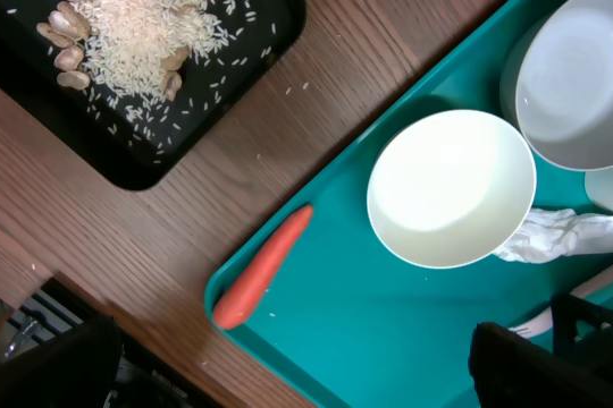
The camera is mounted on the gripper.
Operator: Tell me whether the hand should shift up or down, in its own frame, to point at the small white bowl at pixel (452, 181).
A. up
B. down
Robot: B. down
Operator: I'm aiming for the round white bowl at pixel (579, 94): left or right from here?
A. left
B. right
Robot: B. right
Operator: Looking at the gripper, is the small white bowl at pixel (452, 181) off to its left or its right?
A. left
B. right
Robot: B. right
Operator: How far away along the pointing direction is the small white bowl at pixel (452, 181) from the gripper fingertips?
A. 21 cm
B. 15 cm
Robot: A. 21 cm
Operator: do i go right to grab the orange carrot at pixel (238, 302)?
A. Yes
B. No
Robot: B. No
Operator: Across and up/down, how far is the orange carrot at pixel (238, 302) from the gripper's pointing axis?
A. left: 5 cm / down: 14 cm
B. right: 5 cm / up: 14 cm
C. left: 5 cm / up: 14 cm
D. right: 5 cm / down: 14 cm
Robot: A. left: 5 cm / down: 14 cm
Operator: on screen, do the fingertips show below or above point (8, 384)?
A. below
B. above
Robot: B. above
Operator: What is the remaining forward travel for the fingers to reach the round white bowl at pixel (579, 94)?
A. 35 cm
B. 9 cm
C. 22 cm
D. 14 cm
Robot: C. 22 cm
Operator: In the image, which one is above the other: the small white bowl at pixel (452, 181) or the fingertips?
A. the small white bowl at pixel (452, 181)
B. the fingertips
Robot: A. the small white bowl at pixel (452, 181)
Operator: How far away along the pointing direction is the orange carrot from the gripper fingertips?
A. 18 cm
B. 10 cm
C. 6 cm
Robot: A. 18 cm
